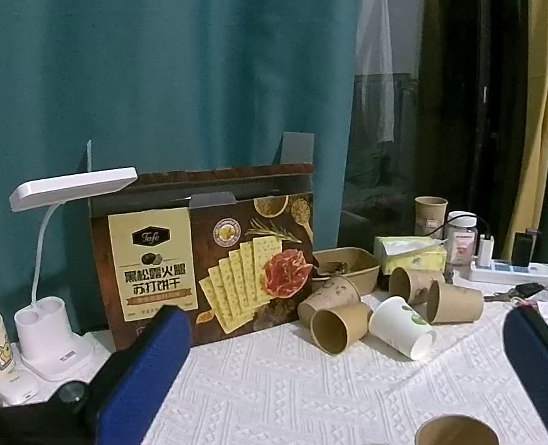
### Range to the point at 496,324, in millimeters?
551 mm

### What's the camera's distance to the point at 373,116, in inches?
59.8 in

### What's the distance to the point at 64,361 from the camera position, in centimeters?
46.6 cm

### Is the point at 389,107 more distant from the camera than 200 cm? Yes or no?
no

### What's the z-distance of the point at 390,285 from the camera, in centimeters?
67.4 cm

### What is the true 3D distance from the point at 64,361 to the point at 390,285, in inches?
22.1 in

